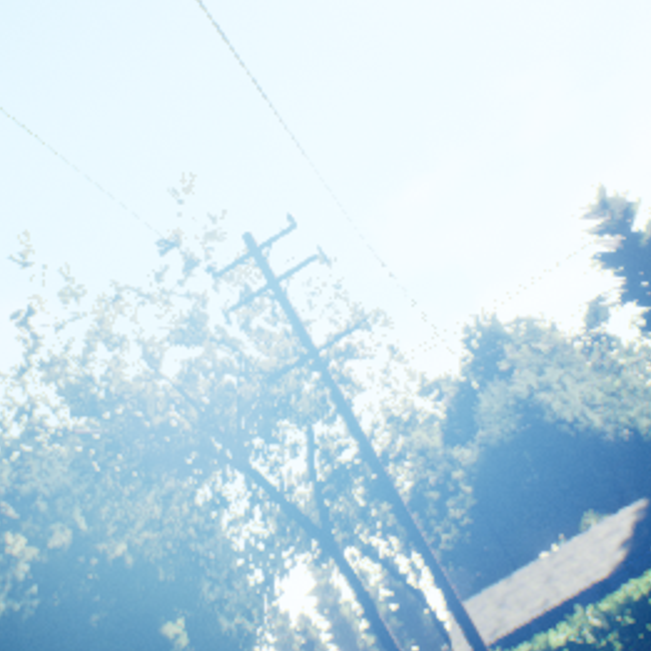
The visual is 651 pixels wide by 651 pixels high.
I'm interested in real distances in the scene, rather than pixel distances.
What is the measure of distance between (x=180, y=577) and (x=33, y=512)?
50.5 feet

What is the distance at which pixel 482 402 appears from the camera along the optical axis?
260ft

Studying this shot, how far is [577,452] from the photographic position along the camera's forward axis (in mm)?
65632

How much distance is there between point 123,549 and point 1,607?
10374 mm

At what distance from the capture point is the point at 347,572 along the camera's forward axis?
40600 mm

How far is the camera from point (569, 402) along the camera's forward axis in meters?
68.1

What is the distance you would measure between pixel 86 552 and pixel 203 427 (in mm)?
25800

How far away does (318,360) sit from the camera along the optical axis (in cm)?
1522

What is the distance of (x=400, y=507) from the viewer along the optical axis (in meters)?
14.1

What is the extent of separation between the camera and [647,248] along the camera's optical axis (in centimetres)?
5623

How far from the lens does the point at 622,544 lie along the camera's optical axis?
40.9m

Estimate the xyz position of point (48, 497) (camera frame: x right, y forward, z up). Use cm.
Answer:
(-2375, 6775, -1425)

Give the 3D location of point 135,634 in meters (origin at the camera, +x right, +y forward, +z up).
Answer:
(-14.68, 62.13, -23.06)

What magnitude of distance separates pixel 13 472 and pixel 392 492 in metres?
56.4

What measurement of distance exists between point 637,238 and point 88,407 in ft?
125

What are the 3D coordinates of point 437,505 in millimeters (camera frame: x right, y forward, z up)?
(10491, 80963, -16980)

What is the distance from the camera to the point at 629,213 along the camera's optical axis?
189 ft
